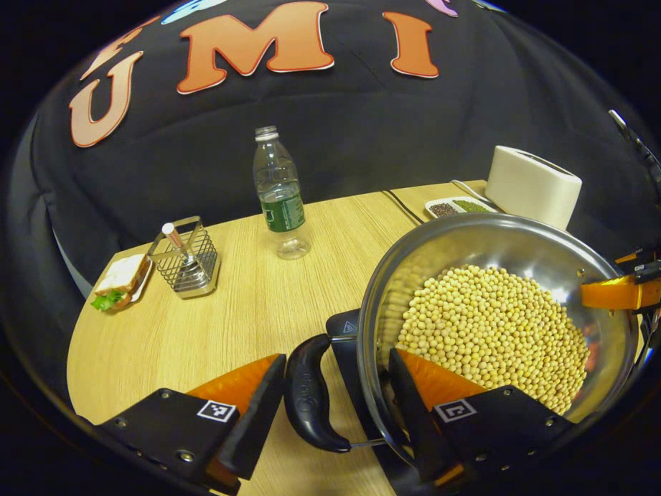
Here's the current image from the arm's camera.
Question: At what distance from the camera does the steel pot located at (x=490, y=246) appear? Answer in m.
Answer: 0.205

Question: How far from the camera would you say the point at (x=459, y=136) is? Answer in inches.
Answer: 21.6

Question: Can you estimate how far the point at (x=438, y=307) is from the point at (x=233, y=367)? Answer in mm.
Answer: 235

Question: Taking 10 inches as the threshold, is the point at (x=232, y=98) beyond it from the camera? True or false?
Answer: True.

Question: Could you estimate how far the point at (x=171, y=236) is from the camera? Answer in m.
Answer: 0.225

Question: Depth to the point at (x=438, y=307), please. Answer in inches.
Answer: 7.3

